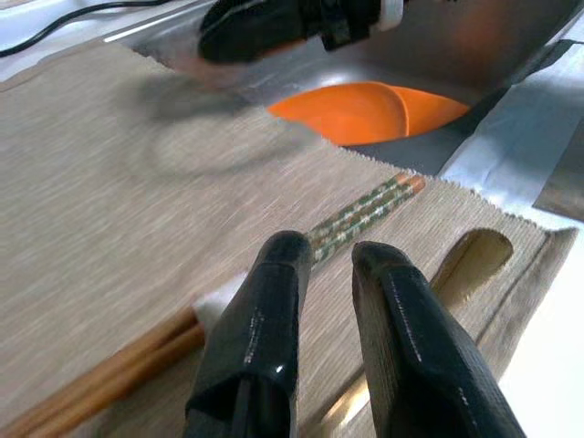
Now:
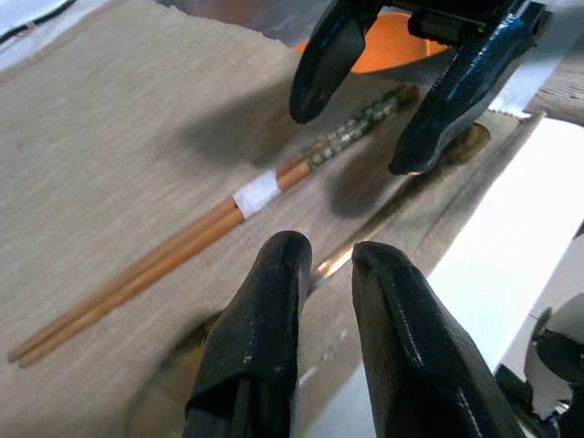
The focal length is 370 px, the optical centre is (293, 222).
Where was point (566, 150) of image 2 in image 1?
out of view
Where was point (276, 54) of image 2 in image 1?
[259, 121]
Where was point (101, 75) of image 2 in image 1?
[55, 124]
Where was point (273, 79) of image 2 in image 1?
[255, 150]
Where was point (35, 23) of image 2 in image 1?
out of view
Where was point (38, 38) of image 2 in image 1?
out of view
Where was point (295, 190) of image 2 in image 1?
hidden
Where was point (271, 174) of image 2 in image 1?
hidden
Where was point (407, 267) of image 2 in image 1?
on the gripper
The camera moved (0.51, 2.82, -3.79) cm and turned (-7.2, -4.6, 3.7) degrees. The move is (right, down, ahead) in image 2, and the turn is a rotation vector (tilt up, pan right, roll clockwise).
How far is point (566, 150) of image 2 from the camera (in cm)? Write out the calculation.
Match in image 1: out of view, so can't triangulate
Depth by eye ≈ 17.5 cm
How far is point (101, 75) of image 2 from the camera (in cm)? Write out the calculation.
Match in image 1: (55, 124)
Lens distortion: small
Corrected for the turn = (55, 124) rotated by (7.2, 4.6, -3.7) degrees = (80, 93)
Disparity in x = 80 - 101 = -21 px
Pixels from centre = 80 - 293 = -213 px
Depth = (focal length * move right - pixels from centre * move ahead) / disparity = (370 * 0.51 - (-213) * (-3.79)) / (-21) = (188.7 - 807.27) / (-21) = -618.57 / (-21) = 29.5 cm
